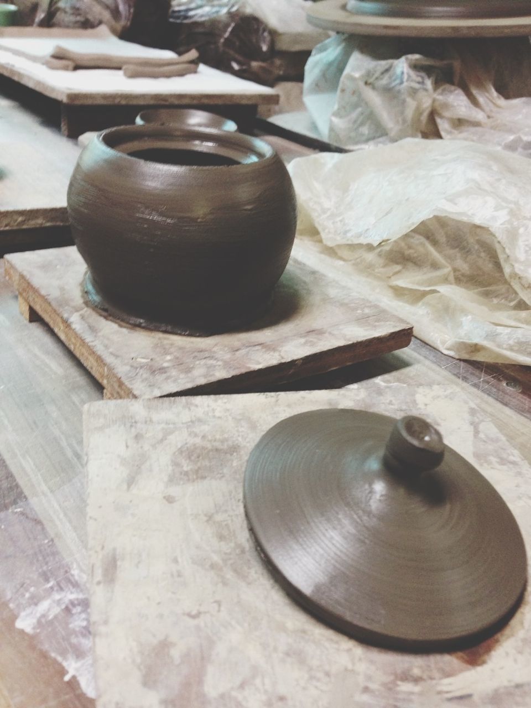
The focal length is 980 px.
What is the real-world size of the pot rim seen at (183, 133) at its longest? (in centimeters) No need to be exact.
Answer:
14 cm.
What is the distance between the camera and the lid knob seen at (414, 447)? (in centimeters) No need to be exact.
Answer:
53 cm.
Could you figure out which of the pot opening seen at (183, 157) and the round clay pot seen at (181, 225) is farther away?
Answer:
The pot opening.
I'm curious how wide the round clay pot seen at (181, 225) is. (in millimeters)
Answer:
164 mm.
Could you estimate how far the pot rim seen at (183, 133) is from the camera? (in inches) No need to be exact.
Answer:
31 in.
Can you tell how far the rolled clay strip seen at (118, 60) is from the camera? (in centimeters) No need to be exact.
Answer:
127 cm.
